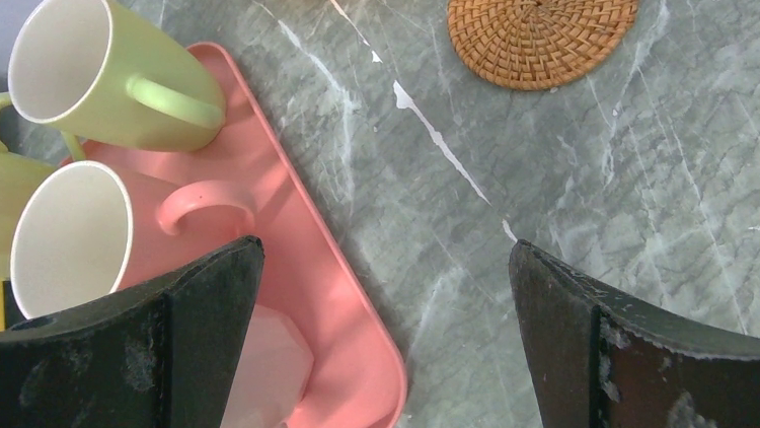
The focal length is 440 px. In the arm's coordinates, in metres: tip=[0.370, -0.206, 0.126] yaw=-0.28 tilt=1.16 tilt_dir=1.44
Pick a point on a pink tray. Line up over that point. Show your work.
Pink tray: at (353, 401)
Going straight down, the gripper lands at: (452, 269)
Offset right in the image ≈ -0.060 m
Offset up in the image ≈ -0.074 m
Image right, in the arm's axes = (cos(yaw), sin(yaw)) = (cos(-0.28), sin(-0.28)) = (0.961, -0.276)
Image up, in the arm's axes = (-sin(yaw), cos(yaw)) = (0.276, 0.961)
Move = offset right × image right + offset up × image up = -0.060 × (0.961, -0.276) + (-0.074) × (0.276, 0.961) = (-0.078, -0.055) m
New position = tip + move = (0.370, -0.206) + (-0.078, -0.055) = (0.292, -0.261) m
Distance to move = √((-0.078)² + (-0.055)²) = 0.095 m
Already lined up (within 0.02 m)? 0.095 ≥ 0.02, so no
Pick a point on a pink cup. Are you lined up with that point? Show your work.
Pink cup: at (114, 226)
Going straight down, the gripper lands at: (452, 269)
Offset right in the image ≈ -0.187 m
Offset up in the image ≈ 0.022 m
Image right, in the arm's axes = (cos(yaw), sin(yaw)) = (cos(-0.28), sin(-0.28)) = (0.961, -0.276)
Image up, in the arm's axes = (-sin(yaw), cos(yaw)) = (0.276, 0.961)
Move = offset right × image right + offset up × image up = -0.187 × (0.961, -0.276) + 0.022 × (0.276, 0.961) = (-0.174, 0.073) m
New position = tip + move = (0.370, -0.206) + (-0.174, 0.073) = (0.196, -0.133) m
Distance to move = √((-0.174)² + 0.073²) = 0.189 m
Lined up (within 0.02 m)? 0.189 ≥ 0.02, so no
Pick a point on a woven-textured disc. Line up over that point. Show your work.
Woven-textured disc: at (543, 0)
Going straight down, the gripper lands at: (452, 269)
Offset right in the image ≈ 0.061 m
Offset up in the image ≈ 0.154 m
Image right, in the arm's axes = (cos(yaw), sin(yaw)) = (cos(-0.28), sin(-0.28)) = (0.961, -0.276)
Image up, in the arm's axes = (-sin(yaw), cos(yaw)) = (0.276, 0.961)
Move = offset right × image right + offset up × image up = 0.061 × (0.961, -0.276) + 0.154 × (0.276, 0.961) = (0.101, 0.131) m
New position = tip + move = (0.370, -0.206) + (0.101, 0.131) = (0.471, -0.075) m
Distance to move = √(0.101² + 0.131²) = 0.165 m
Already lined up (within 0.02 m)? 0.165 ≥ 0.02, so no
